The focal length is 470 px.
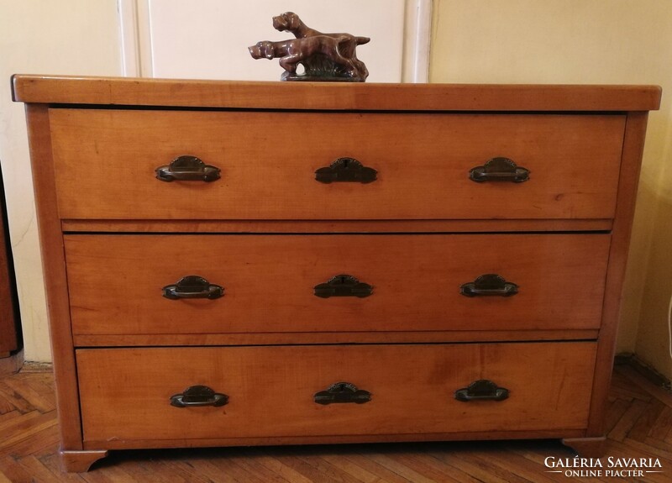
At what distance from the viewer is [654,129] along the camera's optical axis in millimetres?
1381

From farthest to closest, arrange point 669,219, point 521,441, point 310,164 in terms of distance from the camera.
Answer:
point 669,219
point 521,441
point 310,164

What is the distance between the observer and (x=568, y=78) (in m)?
1.37

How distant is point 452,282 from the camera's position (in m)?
0.97

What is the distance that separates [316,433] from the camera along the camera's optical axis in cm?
103

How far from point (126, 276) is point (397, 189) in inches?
21.8

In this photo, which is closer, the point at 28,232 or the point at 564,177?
the point at 564,177

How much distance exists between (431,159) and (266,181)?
1.04 ft

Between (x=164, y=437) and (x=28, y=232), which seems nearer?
(x=164, y=437)

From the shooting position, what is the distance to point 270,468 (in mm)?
1049

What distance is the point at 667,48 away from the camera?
53.0 inches

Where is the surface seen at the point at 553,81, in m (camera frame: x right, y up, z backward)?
(0.63, 0.46, -1.37)

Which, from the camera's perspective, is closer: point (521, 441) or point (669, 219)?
point (521, 441)

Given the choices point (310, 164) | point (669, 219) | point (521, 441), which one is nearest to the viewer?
point (310, 164)

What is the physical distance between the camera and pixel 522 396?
1036 millimetres

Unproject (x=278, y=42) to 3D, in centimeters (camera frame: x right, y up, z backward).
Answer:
(-12, 42, -99)

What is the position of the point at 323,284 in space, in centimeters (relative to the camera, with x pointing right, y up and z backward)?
(-2, -9, -95)

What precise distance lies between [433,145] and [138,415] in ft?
2.68

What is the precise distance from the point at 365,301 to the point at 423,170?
11.3 inches

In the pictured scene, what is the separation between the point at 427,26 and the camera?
130cm

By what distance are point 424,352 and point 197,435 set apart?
517 mm

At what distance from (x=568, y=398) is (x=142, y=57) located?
53.4 inches

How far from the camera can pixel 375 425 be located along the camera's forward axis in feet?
3.40
